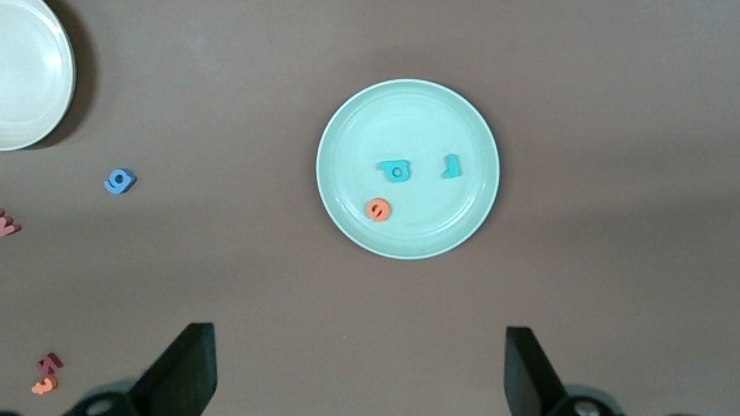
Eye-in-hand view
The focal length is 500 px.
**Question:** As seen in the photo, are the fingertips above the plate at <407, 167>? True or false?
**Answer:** False

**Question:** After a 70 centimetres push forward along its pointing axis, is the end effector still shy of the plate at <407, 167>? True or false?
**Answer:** False

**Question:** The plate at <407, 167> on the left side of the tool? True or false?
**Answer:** False

